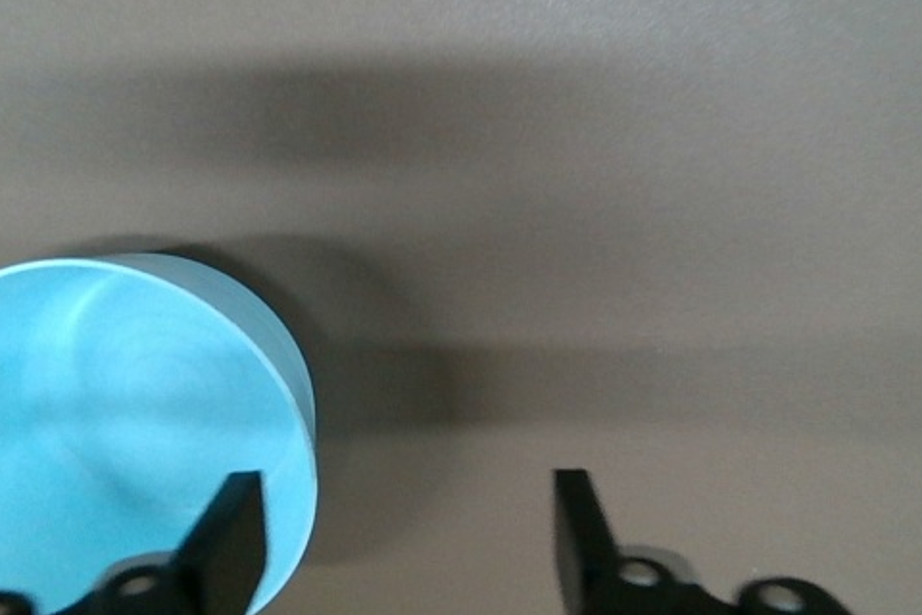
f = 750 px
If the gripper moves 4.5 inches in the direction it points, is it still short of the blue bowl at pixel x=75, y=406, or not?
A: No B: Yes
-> A
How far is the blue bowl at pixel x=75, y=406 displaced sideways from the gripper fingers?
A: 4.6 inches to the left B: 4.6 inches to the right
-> A
